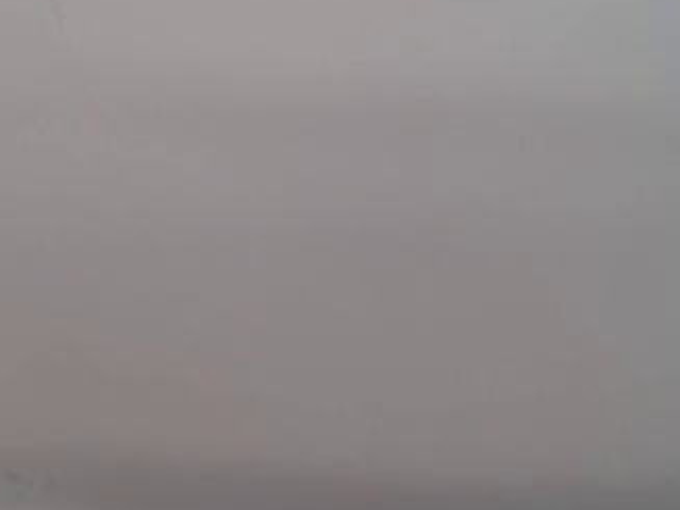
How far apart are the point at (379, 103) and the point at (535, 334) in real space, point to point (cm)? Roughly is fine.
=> 8
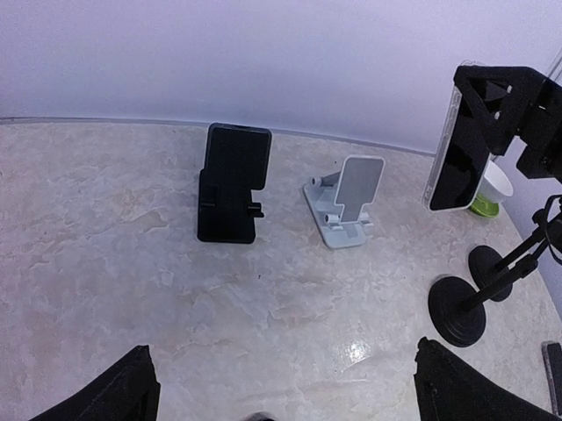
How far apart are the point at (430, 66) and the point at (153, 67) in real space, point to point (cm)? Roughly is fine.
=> 49
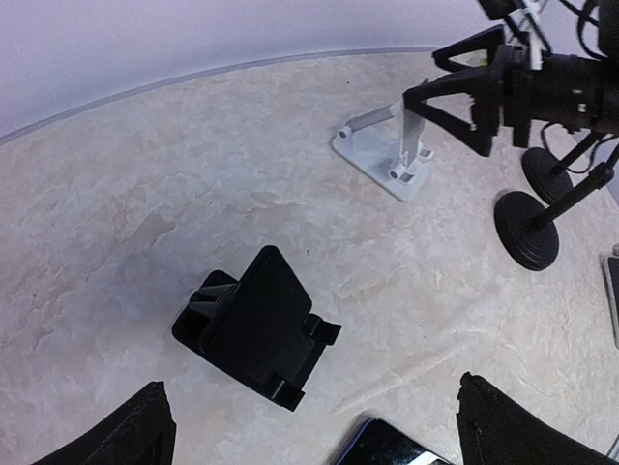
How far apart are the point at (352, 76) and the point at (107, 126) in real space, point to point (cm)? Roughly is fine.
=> 33
